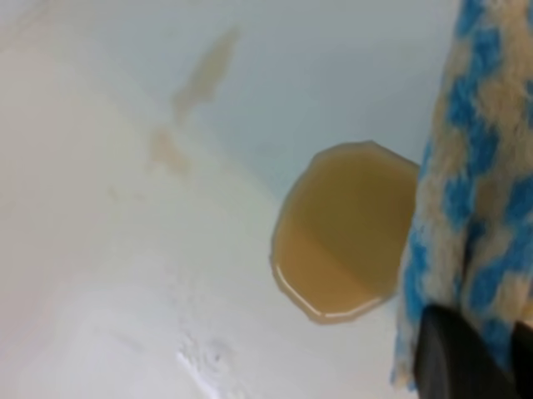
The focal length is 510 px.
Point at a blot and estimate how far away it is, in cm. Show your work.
Location: (339, 238)
Edge pixels: (320, 323), (362, 143)
Size in pixels = √((362 − 320)² + (323 − 143)²) = 185 px
True size ≈ 6.5 cm
Distance = focal length × true size / size in pixels = 510 × 6.5 / 185 = 17.9 cm
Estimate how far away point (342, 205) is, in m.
0.172
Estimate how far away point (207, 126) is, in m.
0.189
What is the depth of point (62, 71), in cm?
21.0
